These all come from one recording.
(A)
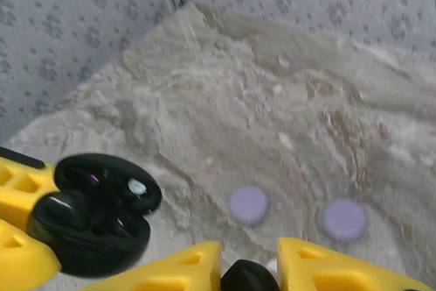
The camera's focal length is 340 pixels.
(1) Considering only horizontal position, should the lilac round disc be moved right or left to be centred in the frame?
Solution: left
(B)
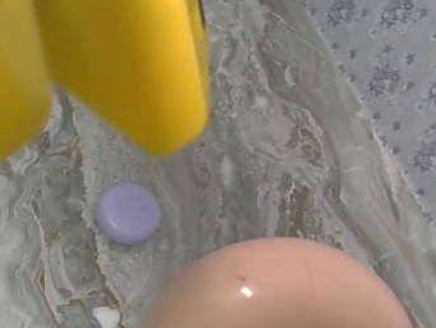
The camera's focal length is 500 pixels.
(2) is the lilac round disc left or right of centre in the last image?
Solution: left
